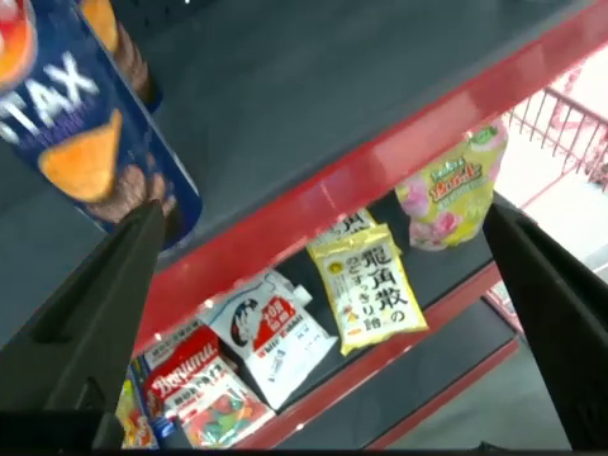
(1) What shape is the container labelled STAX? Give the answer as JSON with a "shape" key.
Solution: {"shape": "cylinder"}
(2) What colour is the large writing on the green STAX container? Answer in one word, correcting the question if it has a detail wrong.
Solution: Blue, not green: the container is blue and its writing is white.
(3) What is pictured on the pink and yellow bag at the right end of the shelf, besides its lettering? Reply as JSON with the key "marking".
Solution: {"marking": "pink flowers"}
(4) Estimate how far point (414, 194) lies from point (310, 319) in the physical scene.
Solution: 9.6 inches
